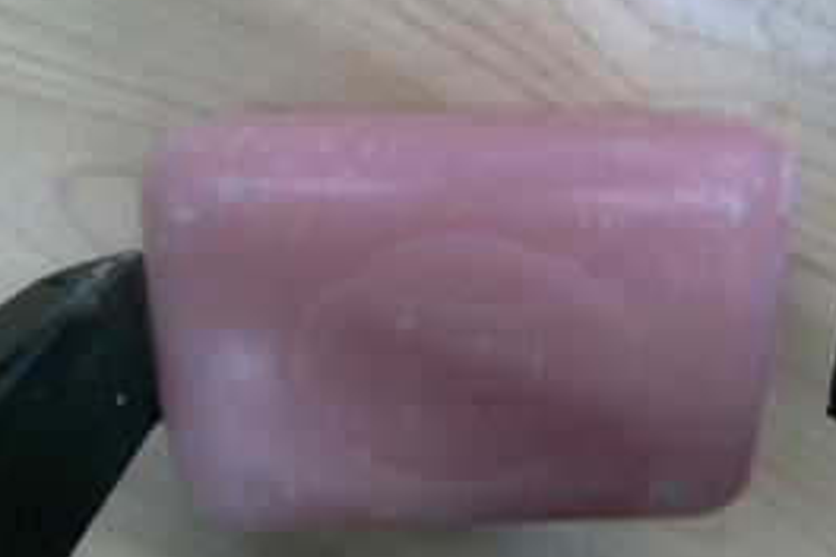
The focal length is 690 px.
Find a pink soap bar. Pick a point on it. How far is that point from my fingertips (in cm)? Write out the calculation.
Where the fingertips would meet: pixel (512, 292), depth ≈ 11.2 cm
Pink soap bar: pixel (470, 318), depth ≈ 7.1 cm
Ahead = object depth - fingertip depth = 7.1 - 11.2 = -4.1 cm
Right of the fingertips ≈ -0.8 cm
Down from the fingertips ≈ 0.0 cm
Straight-line distance = sqrt(ahead^2 + right^2 + down^2) = sqrt((-4.1)^2 + (-0.8)^2 + 0.0^2) = 4.2 cm
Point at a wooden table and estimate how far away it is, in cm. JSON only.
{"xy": [422, 4], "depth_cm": 9.7}
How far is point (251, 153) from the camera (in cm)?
6.9
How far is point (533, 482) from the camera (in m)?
0.077
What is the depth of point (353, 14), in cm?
9.7
